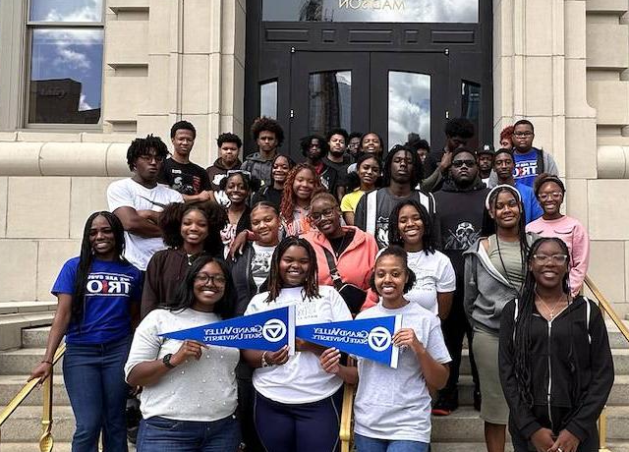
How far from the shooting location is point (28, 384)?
434 cm

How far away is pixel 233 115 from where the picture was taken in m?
9.04

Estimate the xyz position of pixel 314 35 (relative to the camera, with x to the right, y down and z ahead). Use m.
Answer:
(0.03, -2.70, 9.67)

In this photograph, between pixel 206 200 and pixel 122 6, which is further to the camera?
pixel 122 6

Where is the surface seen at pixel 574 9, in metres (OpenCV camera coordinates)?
(3.44, -2.87, 8.63)

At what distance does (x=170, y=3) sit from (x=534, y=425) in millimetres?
7438

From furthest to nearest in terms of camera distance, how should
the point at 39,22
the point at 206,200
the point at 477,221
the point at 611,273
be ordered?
the point at 39,22, the point at 611,273, the point at 477,221, the point at 206,200

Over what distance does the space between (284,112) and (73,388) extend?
19.2 ft

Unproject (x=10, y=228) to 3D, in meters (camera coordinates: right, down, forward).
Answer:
(-3.96, 0.04, 9.34)

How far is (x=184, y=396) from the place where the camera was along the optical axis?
12.3 feet

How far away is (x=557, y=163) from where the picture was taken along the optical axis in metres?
8.50

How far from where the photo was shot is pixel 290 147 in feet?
31.5

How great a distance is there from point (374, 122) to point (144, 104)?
3.11 metres

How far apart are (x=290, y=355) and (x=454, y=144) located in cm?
370

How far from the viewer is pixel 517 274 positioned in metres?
4.52

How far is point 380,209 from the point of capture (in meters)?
5.50

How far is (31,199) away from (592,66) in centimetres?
773

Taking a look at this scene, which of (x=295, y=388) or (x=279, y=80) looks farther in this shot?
(x=279, y=80)

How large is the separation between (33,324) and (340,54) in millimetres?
5271

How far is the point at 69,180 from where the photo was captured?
929 centimetres

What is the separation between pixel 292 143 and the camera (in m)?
9.60

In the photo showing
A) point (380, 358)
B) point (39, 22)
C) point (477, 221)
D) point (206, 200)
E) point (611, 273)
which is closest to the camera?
point (380, 358)

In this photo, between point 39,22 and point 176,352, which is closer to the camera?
point 176,352
